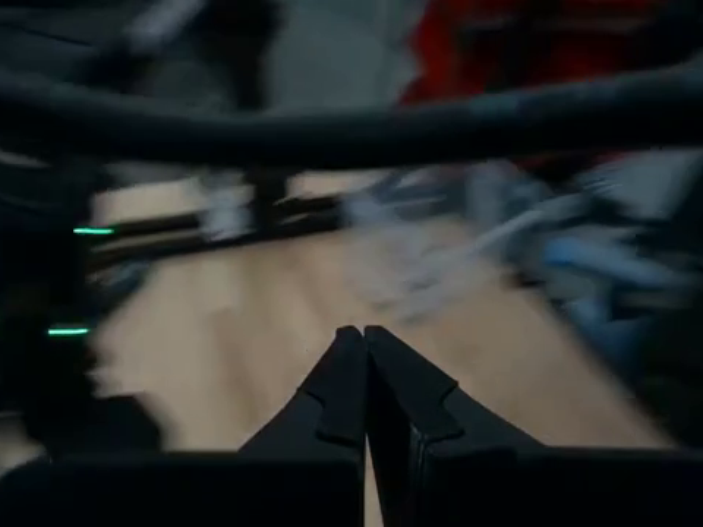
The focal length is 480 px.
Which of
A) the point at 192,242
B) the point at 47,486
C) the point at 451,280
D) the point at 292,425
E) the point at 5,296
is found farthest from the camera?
the point at 451,280

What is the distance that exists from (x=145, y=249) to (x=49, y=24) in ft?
1.54

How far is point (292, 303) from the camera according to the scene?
645 mm

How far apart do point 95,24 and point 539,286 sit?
2.234 ft

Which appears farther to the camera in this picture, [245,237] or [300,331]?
[245,237]

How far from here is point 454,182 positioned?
797 mm

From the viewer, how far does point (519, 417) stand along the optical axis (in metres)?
0.58

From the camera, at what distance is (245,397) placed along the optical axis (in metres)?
0.53

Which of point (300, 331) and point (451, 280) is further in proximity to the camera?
point (451, 280)

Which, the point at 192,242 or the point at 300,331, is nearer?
the point at 300,331

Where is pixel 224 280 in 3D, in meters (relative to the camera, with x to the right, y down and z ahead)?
(-0.179, 0.024, 0.654)

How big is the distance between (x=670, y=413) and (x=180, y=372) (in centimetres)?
59.7

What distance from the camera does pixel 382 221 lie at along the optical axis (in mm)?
801

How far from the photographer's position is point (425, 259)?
2.477ft

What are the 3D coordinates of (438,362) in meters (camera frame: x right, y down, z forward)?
(0.110, 0.127, 0.618)

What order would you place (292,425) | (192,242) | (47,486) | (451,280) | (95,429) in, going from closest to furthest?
1. (47,486)
2. (292,425)
3. (95,429)
4. (192,242)
5. (451,280)

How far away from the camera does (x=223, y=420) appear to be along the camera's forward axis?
1.659 ft

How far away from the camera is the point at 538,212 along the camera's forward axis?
72.0 cm

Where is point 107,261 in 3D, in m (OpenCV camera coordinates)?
(-0.337, -0.003, 0.625)

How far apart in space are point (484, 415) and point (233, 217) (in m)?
0.69

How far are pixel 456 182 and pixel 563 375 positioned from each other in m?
0.34

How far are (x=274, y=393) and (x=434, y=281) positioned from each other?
30.3cm

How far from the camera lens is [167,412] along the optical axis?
50.0cm
